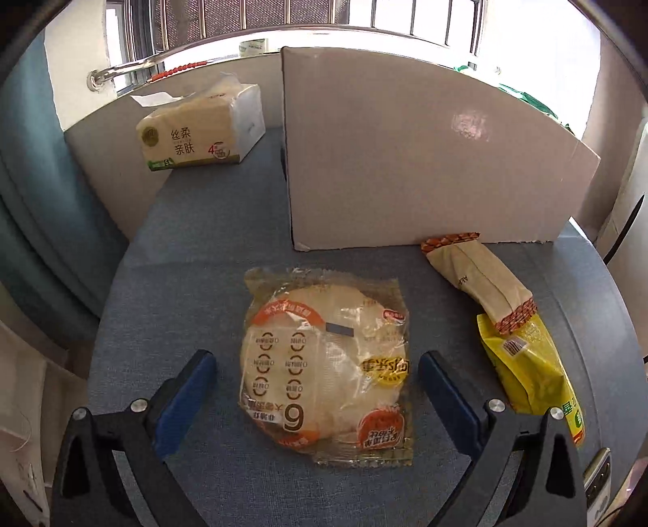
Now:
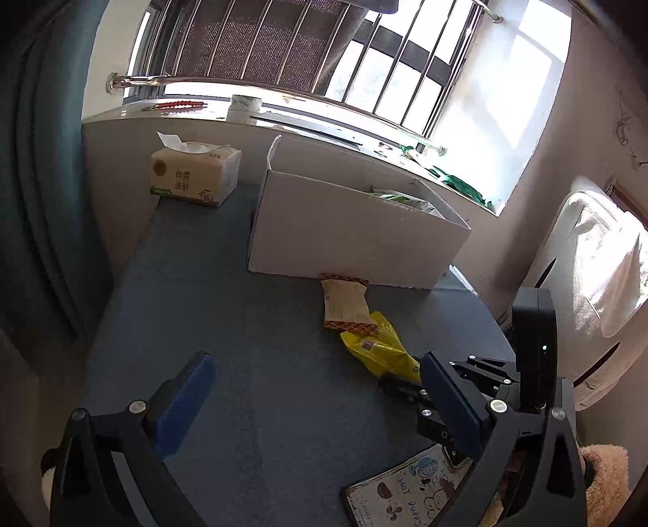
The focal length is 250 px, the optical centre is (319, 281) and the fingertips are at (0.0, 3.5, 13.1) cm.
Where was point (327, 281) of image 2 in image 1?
[441, 250]
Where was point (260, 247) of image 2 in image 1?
[303, 204]
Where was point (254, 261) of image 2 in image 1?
[301, 232]
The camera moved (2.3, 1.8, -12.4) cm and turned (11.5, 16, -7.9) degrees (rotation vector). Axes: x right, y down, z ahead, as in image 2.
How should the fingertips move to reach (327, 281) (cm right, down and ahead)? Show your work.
Match in image 1: (441, 250)
Lens distortion: too large to triangulate
Estimated depth: about 28.9 cm
Right of the camera = (x - centre x) * depth / focal length = (327 - 319) * 28.9 / 250 = 0.9 cm
Down from the camera = (y - centre y) * depth / focal length = (281 - 281) * 28.9 / 250 = 0.0 cm
Offset = (right, down, depth) - fingertips = (0.9, 0.0, 28.9) - (0.0, 3.5, 13.1) = (0.9, -3.5, 15.8) cm
Between the fingers? no
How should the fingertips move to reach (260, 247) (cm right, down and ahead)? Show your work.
Match in image 1: (303, 204)
Lens distortion: too large to triangulate
Estimated depth: about 25.5 cm
Right of the camera: about -6.2 cm
Down from the camera: about -3.6 cm
Offset = (right, down, depth) - fingertips = (-6.2, -3.6, 25.5) - (0.0, 3.5, 13.1) = (-6.2, -7.1, 12.4) cm
Between the fingers? no
